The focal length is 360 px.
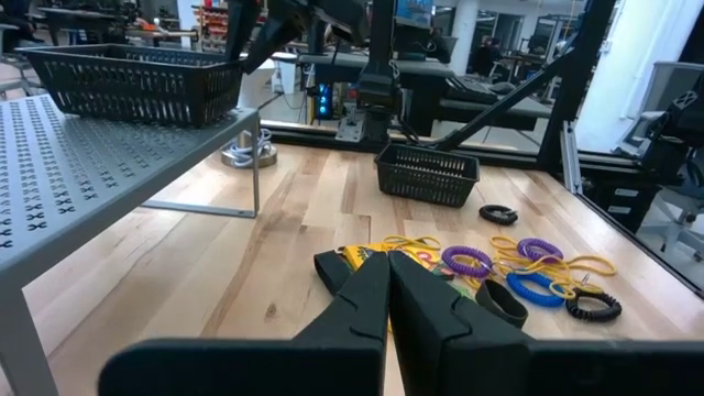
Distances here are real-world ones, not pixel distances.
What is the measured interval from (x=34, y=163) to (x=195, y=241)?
0.19 metres

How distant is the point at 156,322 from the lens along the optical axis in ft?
0.95

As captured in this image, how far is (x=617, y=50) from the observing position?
10.545ft

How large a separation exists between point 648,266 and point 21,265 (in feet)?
1.92

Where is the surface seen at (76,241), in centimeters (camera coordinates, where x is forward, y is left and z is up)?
(16.7, 13.2, -1.8)

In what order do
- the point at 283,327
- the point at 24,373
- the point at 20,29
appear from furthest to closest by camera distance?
1. the point at 20,29
2. the point at 283,327
3. the point at 24,373

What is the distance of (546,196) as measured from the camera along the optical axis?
0.62 meters

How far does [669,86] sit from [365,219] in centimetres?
314.2

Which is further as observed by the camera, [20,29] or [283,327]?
[20,29]

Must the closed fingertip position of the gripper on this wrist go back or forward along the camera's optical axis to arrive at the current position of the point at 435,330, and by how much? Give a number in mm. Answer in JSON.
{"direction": "back", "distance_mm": 46}

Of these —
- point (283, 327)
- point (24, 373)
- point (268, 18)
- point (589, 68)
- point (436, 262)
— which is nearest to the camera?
point (24, 373)

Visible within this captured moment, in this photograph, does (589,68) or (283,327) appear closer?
(283,327)

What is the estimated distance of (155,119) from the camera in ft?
1.06

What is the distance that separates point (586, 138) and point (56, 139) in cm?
412.8

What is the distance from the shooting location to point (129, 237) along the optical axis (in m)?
0.40

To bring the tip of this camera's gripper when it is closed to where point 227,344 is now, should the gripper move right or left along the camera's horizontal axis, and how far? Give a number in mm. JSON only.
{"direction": "left", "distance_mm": 23}

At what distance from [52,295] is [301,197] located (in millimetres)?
302

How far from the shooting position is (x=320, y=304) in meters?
0.33

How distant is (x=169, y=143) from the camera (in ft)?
0.93

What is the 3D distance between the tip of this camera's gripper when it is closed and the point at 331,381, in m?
0.07

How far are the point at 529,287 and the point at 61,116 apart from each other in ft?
1.61

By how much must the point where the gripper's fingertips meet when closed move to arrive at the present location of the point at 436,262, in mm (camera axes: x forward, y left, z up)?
(281, -79, -47)

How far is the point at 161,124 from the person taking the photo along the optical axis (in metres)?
0.33

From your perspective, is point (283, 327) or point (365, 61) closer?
point (283, 327)

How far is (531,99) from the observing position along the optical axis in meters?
1.10

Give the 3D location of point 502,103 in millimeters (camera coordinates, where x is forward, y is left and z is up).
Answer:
(708, -294, 196)

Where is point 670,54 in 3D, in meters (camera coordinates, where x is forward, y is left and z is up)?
(2.911, -2.602, 1.221)
